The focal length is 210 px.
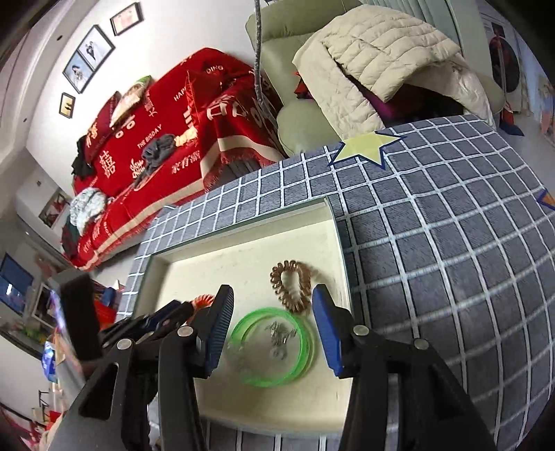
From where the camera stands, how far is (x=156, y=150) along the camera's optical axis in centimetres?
114.8

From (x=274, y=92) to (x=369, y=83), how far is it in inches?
43.49

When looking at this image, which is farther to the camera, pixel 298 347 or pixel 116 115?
pixel 116 115

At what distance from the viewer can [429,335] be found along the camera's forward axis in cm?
12.1

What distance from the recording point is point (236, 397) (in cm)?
15.8

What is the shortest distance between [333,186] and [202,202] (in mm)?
250

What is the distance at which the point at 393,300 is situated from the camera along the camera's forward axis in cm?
15.4

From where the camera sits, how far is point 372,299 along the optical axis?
0.163 m

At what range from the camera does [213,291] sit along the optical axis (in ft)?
0.819

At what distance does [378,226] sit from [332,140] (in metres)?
0.349

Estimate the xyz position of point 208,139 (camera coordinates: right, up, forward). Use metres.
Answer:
(-0.255, 0.394, 0.771)

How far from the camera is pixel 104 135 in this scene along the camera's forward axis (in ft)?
4.144

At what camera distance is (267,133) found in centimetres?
81.0

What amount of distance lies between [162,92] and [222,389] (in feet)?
5.535

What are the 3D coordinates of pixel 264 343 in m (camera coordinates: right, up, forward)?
(-0.007, -0.099, 0.181)

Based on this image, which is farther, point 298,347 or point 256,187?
point 256,187

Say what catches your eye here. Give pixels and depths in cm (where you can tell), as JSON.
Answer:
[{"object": "tray", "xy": [242, 250], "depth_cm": 26.8}, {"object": "green ring", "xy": [273, 347]}, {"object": "brown spiral band", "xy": [291, 286]}]

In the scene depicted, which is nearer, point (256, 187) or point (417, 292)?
point (417, 292)
